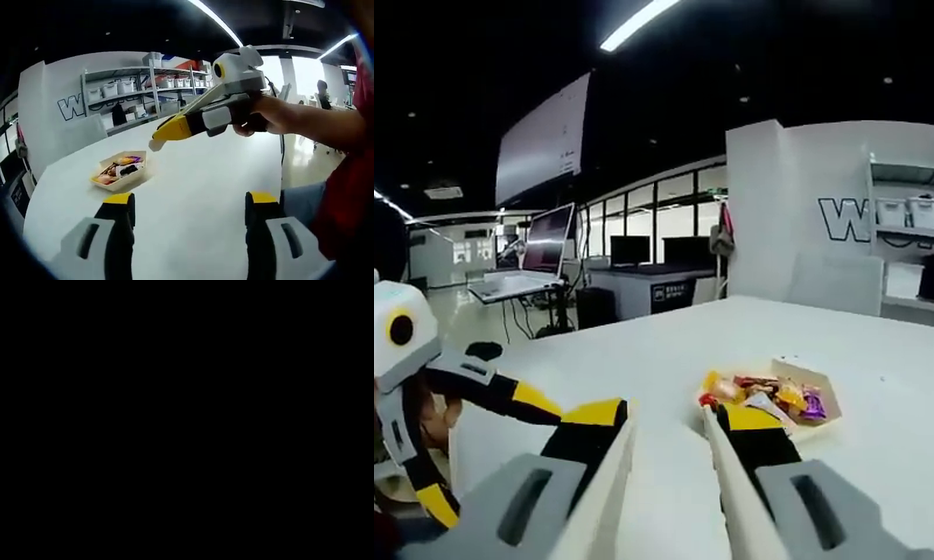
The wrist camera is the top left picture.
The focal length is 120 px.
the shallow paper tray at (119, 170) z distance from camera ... 30.0 cm
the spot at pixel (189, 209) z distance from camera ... 19.4 cm
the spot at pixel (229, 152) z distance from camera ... 37.4 cm
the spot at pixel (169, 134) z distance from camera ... 15.1 cm
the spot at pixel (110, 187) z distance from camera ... 23.5 cm
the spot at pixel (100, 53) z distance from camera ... 175.8 cm
